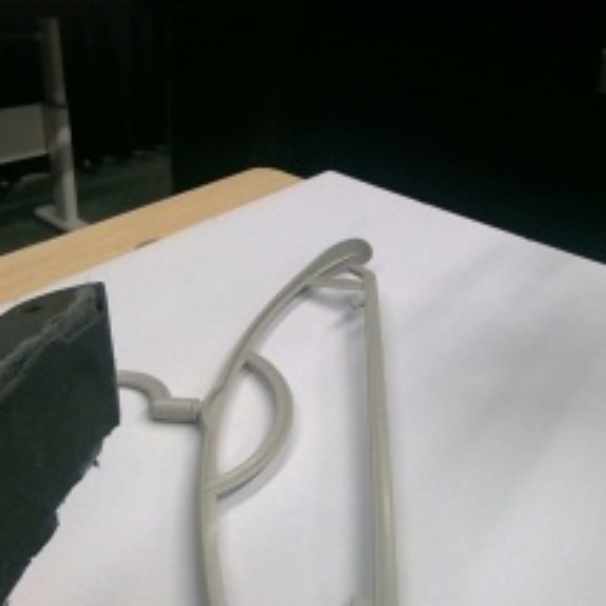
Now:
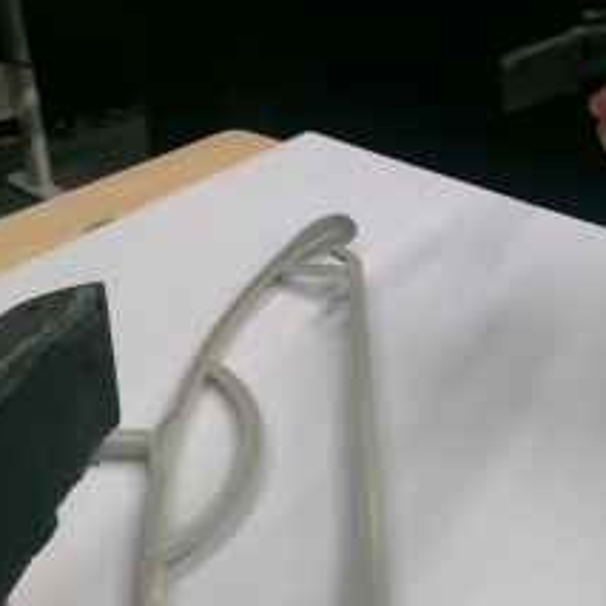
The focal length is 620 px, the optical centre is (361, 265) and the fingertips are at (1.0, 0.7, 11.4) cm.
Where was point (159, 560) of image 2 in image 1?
[213, 492]
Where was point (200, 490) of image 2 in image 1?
[242, 447]
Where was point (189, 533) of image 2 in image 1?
[235, 475]
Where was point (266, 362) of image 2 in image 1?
[292, 358]
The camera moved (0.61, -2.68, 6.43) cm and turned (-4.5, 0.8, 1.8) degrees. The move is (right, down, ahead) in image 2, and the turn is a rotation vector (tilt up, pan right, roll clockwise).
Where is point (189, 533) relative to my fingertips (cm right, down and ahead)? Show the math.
Match in image 1: (235, 475)
Lens distortion: small
With the camera's turn undone = (235, 475) rotated by (4.5, -0.8, -1.8) degrees = (235, 426)
Disparity in y = 426 - 533 = -107 px
Pixels from centre = 426 - 265 = 161 px
Depth = (focal length * move down - pixels from centre * move ahead) / disparity = (620 * (-2.68) - 161 * 6.43) / (-107) = (-1661.6 - 1035.23) / (-107) = -2696.83 / (-107) = 25.2 cm
Right of the camera: about -7.1 cm
Down from the camera: about 11.0 cm
From the fingertips = (right, down, depth) - fingertips = (-7.1, 11.0, 25.2) - (1.0, 0.7, 11.4) = (-8.1, 10.3, 13.8) cm
Would closing now pinch that exact spot? no
